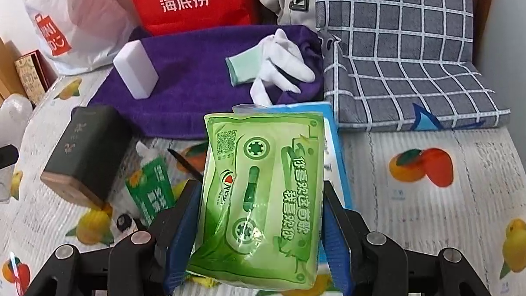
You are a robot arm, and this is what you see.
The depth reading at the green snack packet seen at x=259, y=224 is 9.5 centimeters.
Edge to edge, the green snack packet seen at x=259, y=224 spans 4.7 centimeters.
